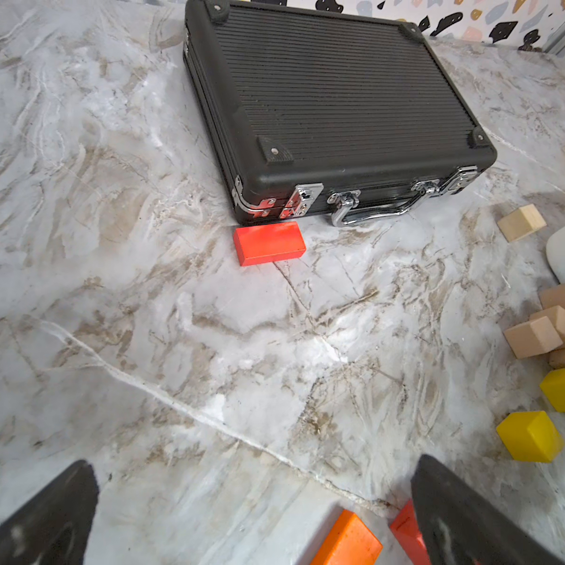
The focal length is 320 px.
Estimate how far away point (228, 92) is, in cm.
26.7
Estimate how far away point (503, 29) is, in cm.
61.6
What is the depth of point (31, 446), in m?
0.20
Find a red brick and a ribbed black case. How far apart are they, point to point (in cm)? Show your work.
Red brick: pixel (270, 243), depth ≈ 28.0 cm
Ribbed black case: pixel (335, 107), depth ≈ 29.6 cm
Difference across the image ≈ 13.7 cm
Depth difference = 29.6 − 28.0 = 1.6 cm
Distance = √(difference across the image² + depth difference²) = √(13.7² + 1.6²) = 13.8 cm
